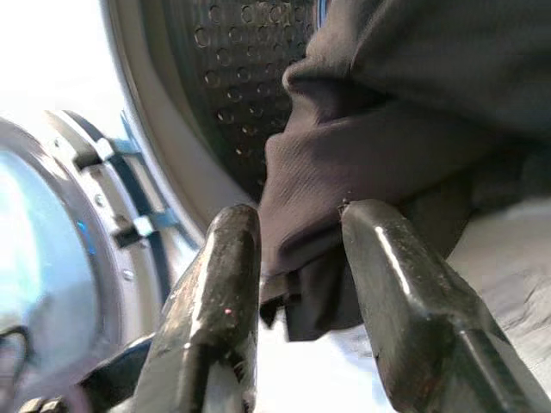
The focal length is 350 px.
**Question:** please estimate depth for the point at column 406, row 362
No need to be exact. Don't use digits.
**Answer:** Six centimetres

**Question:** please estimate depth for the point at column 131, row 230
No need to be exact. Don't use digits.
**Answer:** Thirty-one centimetres

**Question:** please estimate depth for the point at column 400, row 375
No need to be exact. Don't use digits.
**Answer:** Six centimetres

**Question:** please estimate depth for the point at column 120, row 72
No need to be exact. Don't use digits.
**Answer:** Twenty-eight centimetres

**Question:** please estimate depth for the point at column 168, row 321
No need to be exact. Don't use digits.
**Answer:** Six centimetres

